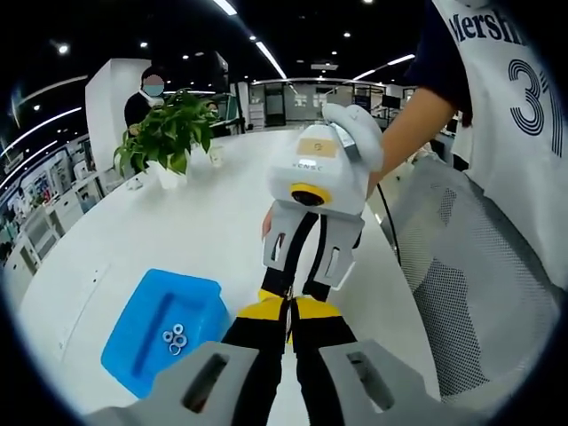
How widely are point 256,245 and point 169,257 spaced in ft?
0.572

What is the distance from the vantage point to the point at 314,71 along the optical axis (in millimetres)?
4611

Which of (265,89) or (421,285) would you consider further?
(265,89)

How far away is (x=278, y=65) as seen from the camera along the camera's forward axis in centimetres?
417.2

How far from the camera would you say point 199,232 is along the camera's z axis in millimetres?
361

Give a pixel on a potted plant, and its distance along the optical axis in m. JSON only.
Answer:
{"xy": [169, 133], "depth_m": 0.412}

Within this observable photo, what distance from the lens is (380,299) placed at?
20.9 cm

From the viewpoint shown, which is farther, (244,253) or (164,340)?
(244,253)

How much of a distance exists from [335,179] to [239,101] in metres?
1.858

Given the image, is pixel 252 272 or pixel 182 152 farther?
pixel 182 152

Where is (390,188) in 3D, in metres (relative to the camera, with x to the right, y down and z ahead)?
(1.333, -0.330, 2.166)

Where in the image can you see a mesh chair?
(444,266)

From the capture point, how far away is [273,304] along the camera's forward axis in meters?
0.104

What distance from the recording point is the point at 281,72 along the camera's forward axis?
461.8 cm

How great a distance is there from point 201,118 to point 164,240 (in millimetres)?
400

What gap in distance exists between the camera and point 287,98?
529.2 centimetres

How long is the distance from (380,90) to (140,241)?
6.926 metres

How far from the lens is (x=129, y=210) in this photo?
475 mm

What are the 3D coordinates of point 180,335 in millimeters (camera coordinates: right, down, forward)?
(-134, 151, 169)
